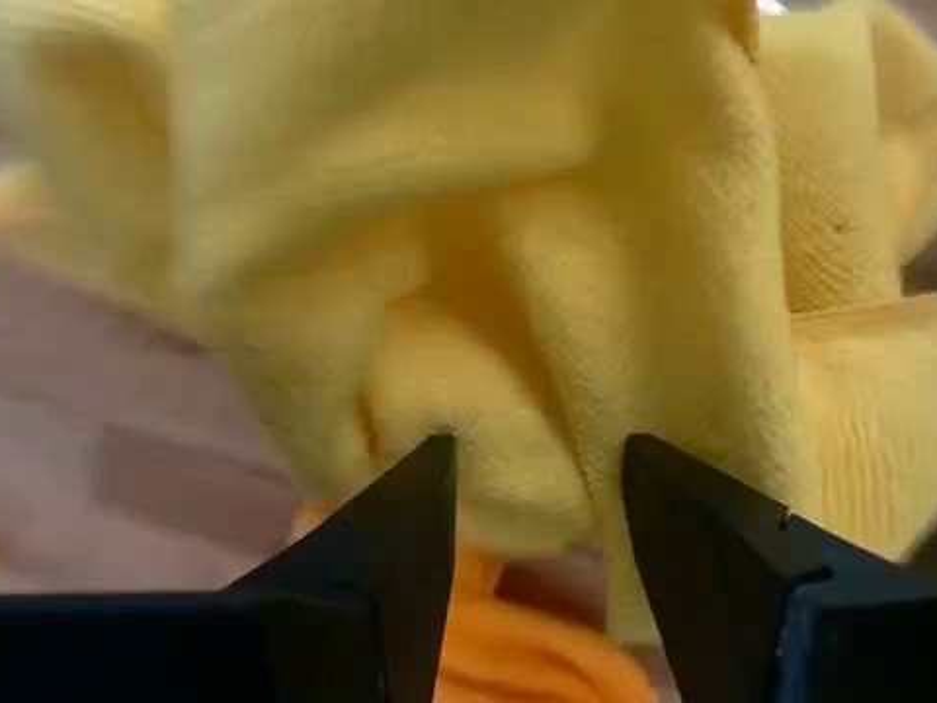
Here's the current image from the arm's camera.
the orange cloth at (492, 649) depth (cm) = 23.1
